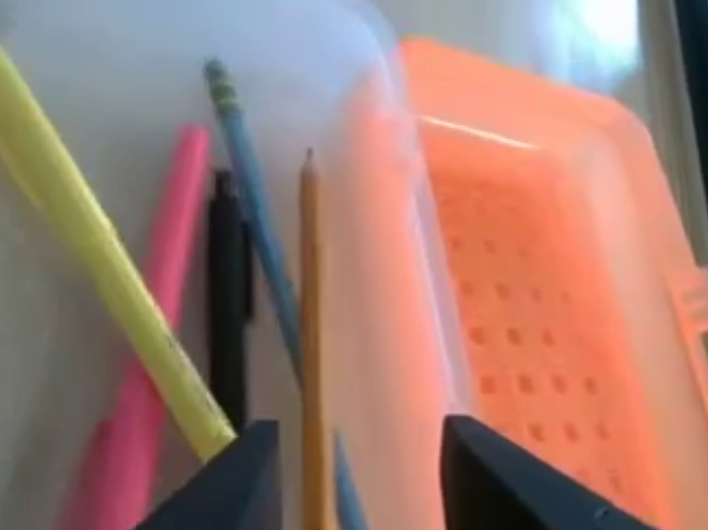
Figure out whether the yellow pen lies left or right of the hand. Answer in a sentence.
In the photo, the yellow pen is found to the left of the gripper.

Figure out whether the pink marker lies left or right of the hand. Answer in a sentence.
In the photo, the pink marker is found to the left of the gripper.

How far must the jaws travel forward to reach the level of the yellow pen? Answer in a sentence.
Depth-wise, along the approach, the yellow pen lies in front of the fingers by 7.6 centimeters.

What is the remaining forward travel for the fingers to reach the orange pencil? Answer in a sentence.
The orange pencil lies ahead of the gripper tips, along the gripper axis, by 6.2 centimeters.

